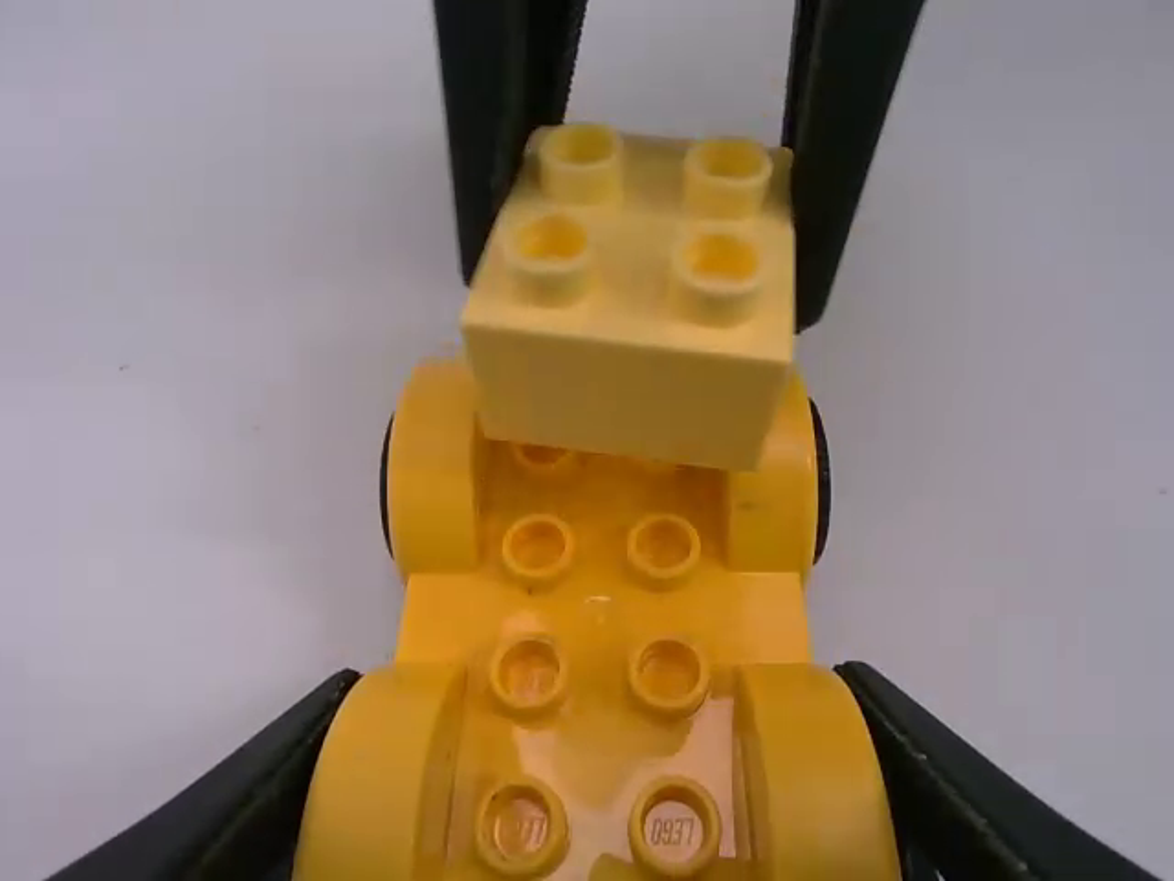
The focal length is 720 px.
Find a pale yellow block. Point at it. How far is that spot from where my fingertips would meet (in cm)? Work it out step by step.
Where the fingertips would meet: at (606, 707), depth: about 9.5 cm
Pale yellow block: at (628, 377), depth: about 7.3 cm
Forward = object depth - fingertip depth = 7.3 - 9.5 = -2.2 cm
Right of the fingertips: about 0.2 cm
Down from the fingertips: about -4.2 cm
Distance = sqrt(forward^2 + right^2 + down^2) = sqrt((-2.2)^2 + 0.2^2 + (-4.2)^2) = 4.7 cm
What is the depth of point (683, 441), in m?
0.079
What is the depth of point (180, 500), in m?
0.127
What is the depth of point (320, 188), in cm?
18.0
